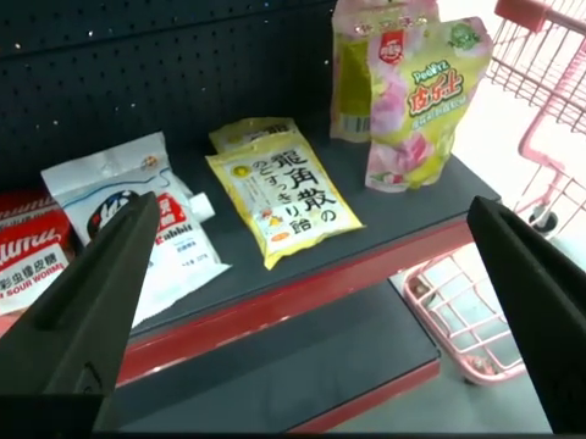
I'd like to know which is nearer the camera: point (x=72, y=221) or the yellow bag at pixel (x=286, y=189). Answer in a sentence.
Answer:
Of the yellow bag at pixel (x=286, y=189) and point (x=72, y=221), the one nearer the lens is point (x=72, y=221).
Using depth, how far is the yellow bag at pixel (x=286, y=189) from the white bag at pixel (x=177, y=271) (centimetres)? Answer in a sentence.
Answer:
The direct distance between the yellow bag at pixel (x=286, y=189) and the white bag at pixel (x=177, y=271) works out to 16.6 centimeters.
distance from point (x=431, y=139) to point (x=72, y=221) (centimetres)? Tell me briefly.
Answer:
Point (x=431, y=139) and point (x=72, y=221) are 43.3 centimeters apart.
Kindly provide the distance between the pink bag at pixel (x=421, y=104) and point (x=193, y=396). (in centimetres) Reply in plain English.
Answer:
Straight-line distance, the pink bag at pixel (x=421, y=104) to point (x=193, y=396): 62.1 centimeters.
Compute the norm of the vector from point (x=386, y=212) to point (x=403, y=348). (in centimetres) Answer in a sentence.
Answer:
In the real scene, point (x=386, y=212) and point (x=403, y=348) are separated by 40.6 centimeters, point to point.
